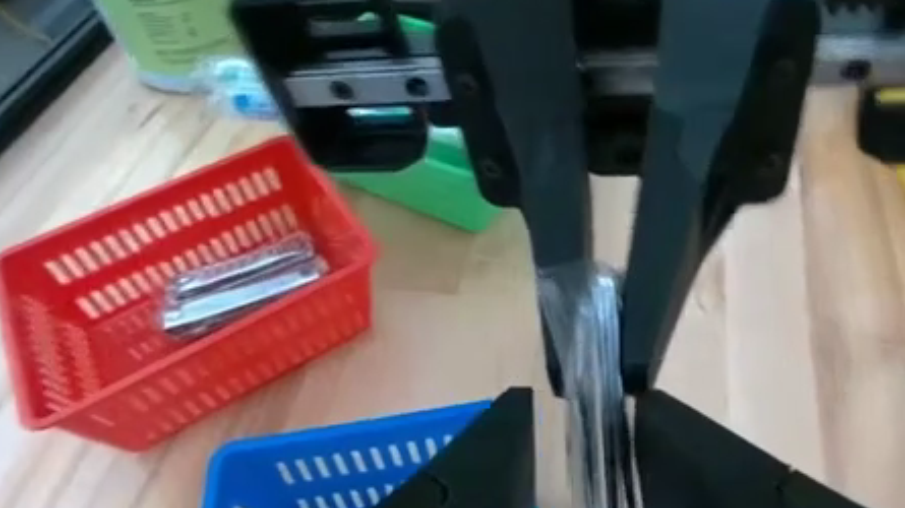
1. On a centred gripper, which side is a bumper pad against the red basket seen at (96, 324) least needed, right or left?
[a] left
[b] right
b
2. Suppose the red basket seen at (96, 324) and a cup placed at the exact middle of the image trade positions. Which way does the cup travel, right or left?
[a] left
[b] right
a
